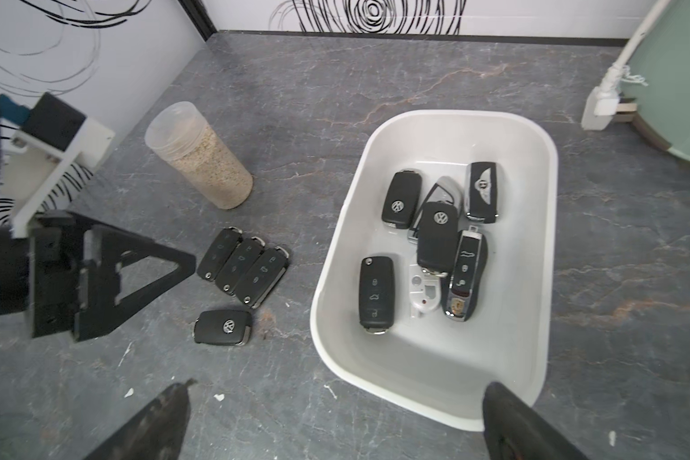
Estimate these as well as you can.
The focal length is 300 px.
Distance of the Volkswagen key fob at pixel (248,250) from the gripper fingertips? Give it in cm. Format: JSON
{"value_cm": 28}
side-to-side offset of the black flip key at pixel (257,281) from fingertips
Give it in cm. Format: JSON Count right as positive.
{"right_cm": -9}
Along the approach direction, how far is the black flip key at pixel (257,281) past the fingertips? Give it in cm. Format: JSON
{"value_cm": 20}
